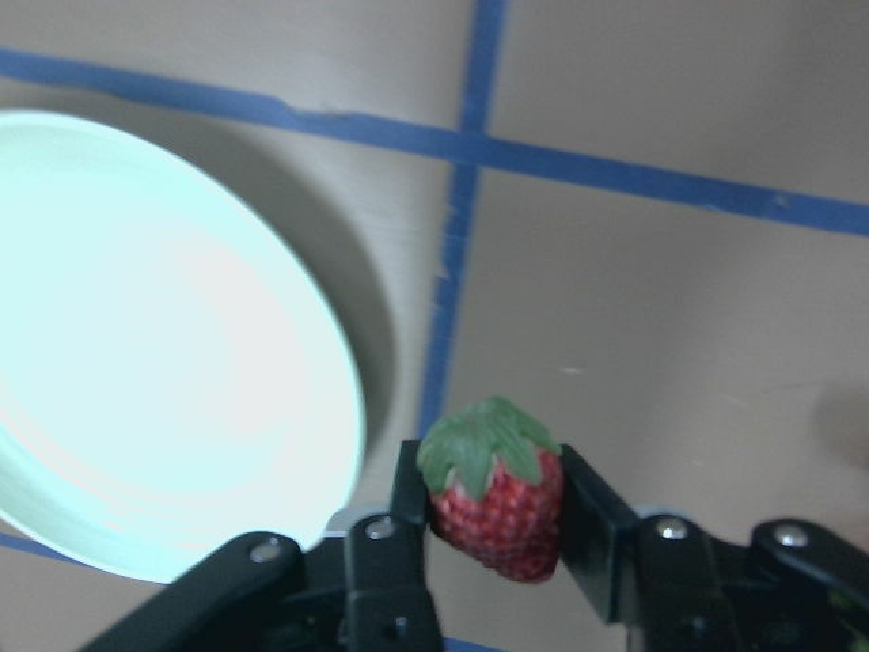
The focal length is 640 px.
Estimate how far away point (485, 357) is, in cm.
24.0
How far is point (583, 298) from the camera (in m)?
0.22
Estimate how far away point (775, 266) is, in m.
0.21
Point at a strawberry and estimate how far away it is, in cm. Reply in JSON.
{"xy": [486, 461], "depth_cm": 12.7}
